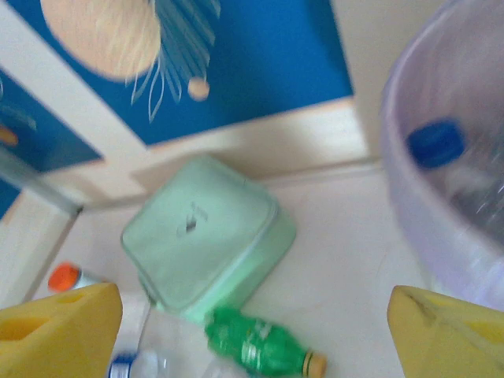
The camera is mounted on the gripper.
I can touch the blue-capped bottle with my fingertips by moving 4.3 in to the right, 0.5 in up and 4.3 in forward.
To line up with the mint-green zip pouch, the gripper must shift left.
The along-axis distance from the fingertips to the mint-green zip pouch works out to 12.7 in.
